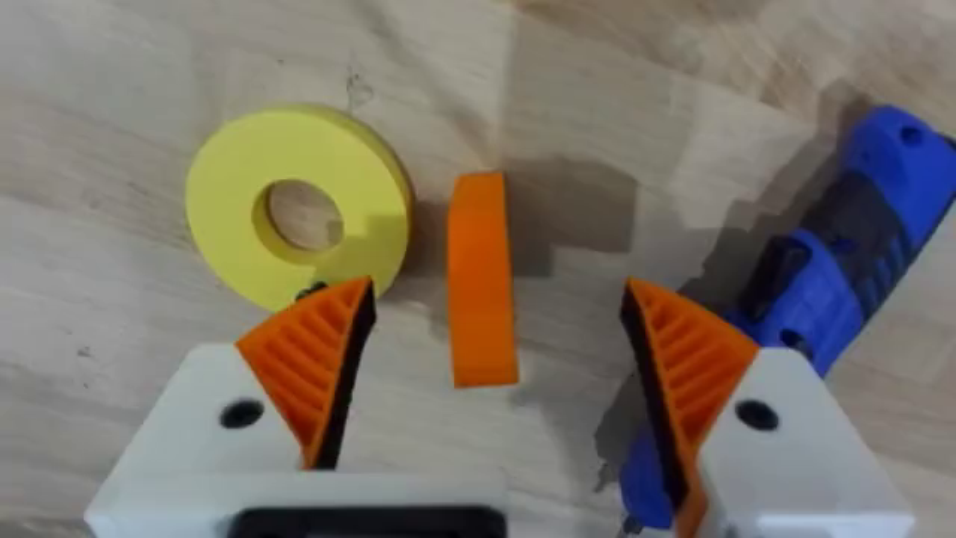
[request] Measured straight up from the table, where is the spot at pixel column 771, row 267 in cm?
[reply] 2.8
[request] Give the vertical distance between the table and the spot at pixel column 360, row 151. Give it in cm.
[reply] 1.6
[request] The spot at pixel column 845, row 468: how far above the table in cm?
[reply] 16.6
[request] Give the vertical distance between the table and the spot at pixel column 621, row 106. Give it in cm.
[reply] 0.0
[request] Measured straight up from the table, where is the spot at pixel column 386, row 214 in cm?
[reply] 1.5
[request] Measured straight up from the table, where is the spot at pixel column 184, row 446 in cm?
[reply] 13.7
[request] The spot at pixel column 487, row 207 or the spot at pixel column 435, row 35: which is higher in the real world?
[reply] spot at pixel column 487, row 207
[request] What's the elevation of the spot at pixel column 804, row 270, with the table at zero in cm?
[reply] 3.4
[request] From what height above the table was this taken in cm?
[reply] 22.0
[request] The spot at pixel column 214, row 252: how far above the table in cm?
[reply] 1.5
